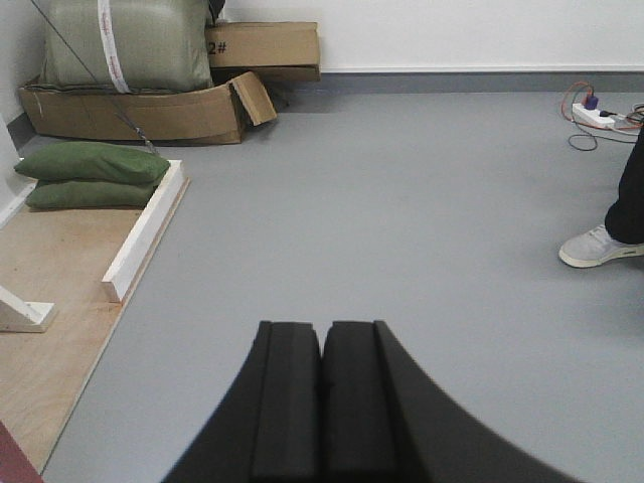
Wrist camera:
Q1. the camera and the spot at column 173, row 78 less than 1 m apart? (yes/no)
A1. No.

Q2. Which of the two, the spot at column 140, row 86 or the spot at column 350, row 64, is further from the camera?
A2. The spot at column 350, row 64.

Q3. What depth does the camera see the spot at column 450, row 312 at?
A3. 1.35 m.

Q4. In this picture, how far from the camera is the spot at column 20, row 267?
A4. 1.52 m.

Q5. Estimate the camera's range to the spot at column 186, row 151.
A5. 2.13 m.

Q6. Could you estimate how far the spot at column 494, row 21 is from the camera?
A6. 2.34 m.

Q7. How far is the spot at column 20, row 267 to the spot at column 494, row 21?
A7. 2.18 m.

